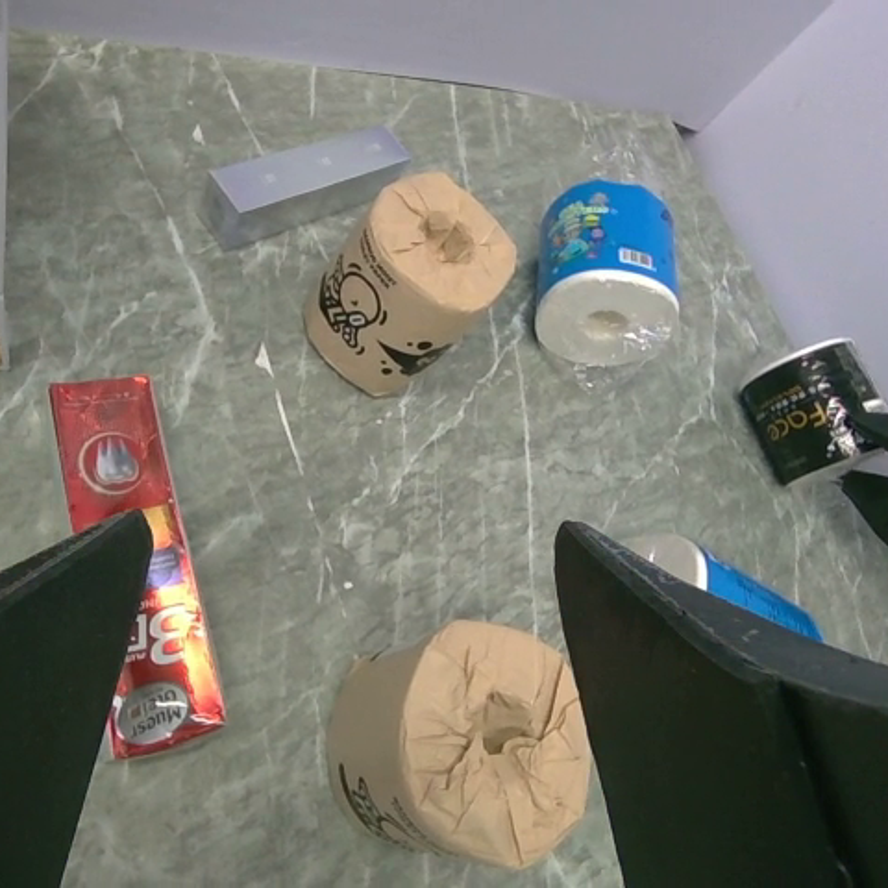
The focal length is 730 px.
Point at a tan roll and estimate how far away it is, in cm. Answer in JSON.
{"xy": [426, 259], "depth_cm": 43.3}
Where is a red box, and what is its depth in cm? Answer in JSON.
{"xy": [167, 703], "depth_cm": 35.1}
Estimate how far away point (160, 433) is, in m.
0.399
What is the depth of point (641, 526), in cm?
57.7
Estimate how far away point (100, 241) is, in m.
0.479
